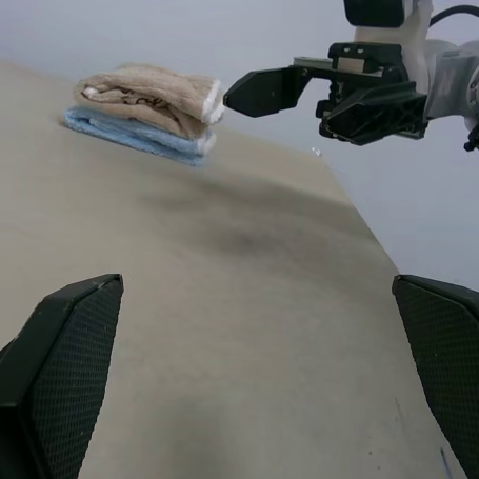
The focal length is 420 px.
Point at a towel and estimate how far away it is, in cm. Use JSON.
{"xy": [128, 132], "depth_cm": 45.5}
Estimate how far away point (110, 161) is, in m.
0.408
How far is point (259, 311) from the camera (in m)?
0.248
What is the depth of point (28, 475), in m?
0.063
